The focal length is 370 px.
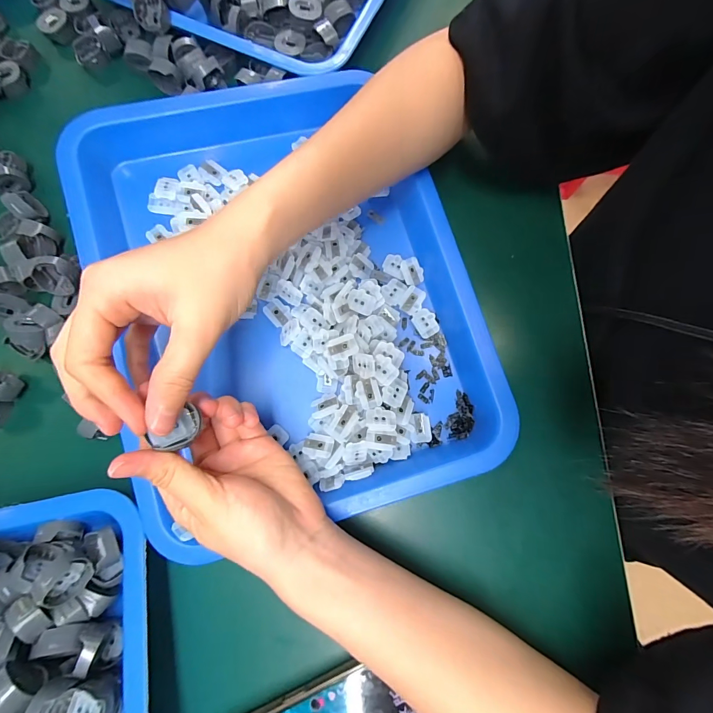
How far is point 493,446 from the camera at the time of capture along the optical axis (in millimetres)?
246

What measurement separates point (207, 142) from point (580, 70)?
0.869 feet

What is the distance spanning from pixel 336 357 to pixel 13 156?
33.0 centimetres

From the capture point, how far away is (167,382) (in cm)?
17.9

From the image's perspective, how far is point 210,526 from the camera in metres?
0.19

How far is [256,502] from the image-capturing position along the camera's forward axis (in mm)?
198

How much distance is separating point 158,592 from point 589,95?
0.43m

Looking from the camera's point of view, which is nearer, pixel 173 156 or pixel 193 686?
pixel 193 686

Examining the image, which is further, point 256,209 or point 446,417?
point 446,417

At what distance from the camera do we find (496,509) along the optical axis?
0.27m

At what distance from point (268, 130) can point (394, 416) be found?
0.842ft

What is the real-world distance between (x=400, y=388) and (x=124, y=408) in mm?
171

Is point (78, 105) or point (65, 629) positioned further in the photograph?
point (78, 105)

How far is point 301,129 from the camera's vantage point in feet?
1.03

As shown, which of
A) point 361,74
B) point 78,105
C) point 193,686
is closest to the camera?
point 193,686

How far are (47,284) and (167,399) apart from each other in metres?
0.20

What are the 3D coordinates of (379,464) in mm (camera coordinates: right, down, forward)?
(17, 78, 266)

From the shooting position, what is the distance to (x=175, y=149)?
297 mm

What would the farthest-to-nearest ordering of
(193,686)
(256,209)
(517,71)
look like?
(193,686) → (517,71) → (256,209)

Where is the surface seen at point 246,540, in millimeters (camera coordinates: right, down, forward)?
(-57, 95, 190)

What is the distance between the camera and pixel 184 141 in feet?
0.97

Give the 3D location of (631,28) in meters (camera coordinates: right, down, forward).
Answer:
(0.131, -0.157, 0.175)

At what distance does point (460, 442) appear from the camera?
0.27 m
